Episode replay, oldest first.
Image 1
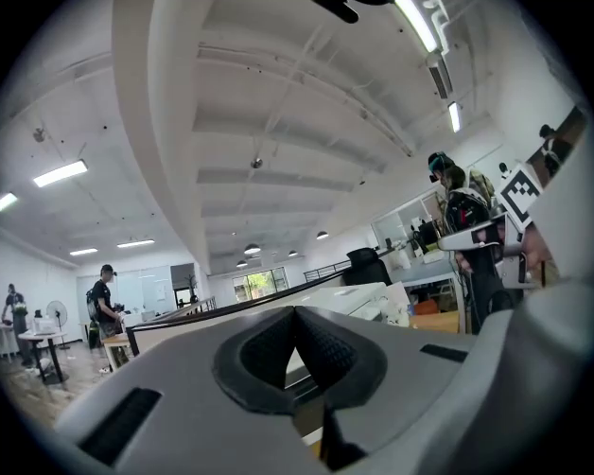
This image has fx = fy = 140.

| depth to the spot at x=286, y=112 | 196cm |
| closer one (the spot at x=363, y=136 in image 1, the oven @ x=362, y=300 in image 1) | The oven @ x=362, y=300 in image 1 |
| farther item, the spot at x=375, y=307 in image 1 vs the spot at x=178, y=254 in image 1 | The spot at x=178, y=254 in image 1 |
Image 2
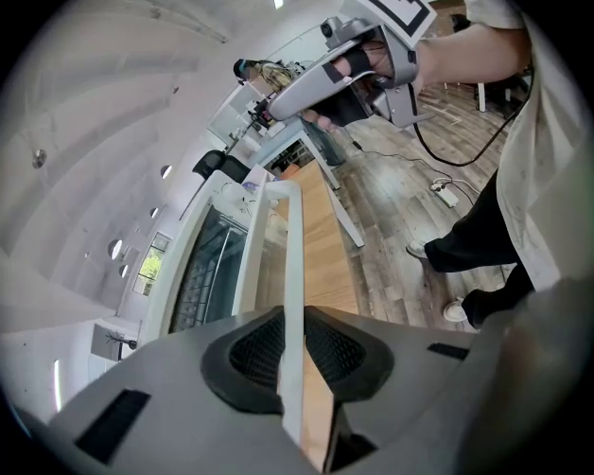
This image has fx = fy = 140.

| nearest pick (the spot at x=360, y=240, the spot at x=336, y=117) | The spot at x=336, y=117 |
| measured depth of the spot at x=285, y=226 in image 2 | 36cm |
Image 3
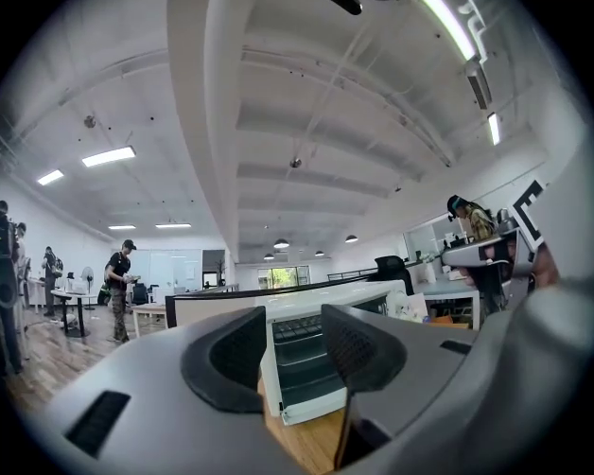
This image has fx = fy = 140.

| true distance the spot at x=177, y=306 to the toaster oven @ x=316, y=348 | 83cm |
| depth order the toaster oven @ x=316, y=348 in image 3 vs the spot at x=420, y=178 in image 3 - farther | The spot at x=420, y=178 in image 3 |
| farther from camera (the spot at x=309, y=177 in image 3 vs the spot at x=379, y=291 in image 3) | The spot at x=309, y=177 in image 3 |
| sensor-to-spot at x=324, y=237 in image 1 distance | 580cm |
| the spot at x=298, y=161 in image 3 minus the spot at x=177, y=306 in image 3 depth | 151cm |
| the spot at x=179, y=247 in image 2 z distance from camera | 15cm |
